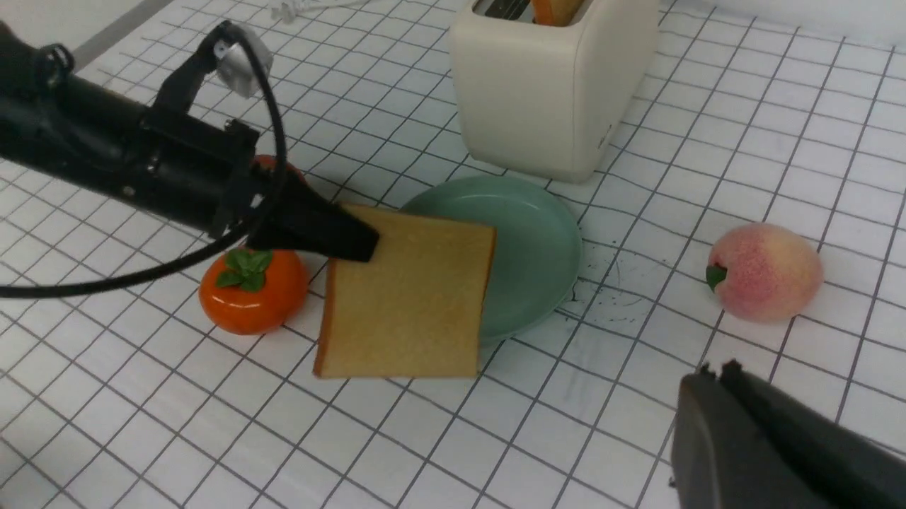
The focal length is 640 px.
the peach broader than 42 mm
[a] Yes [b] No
[a] Yes
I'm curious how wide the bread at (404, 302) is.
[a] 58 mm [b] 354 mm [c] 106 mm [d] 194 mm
[c] 106 mm
